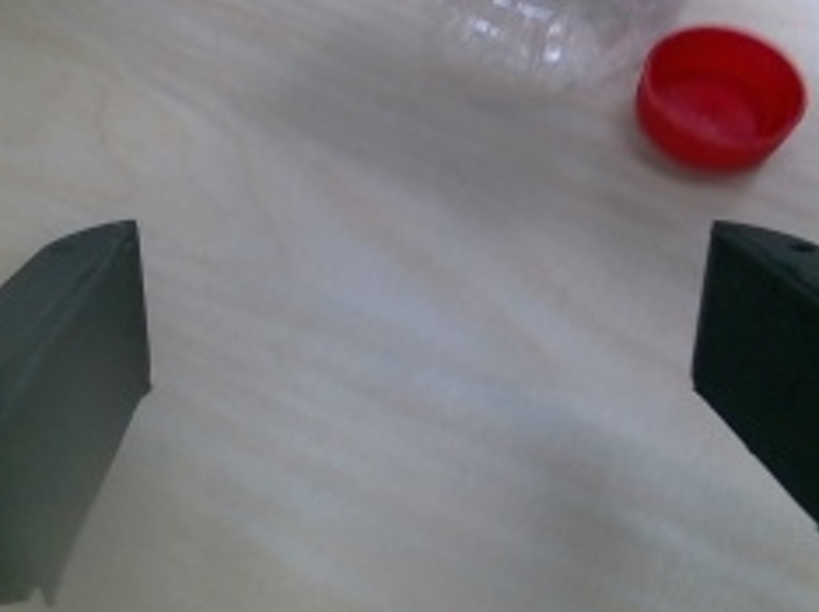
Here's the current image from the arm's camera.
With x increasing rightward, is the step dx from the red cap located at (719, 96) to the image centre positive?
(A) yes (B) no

B

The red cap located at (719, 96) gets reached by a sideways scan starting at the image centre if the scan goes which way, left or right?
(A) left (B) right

B

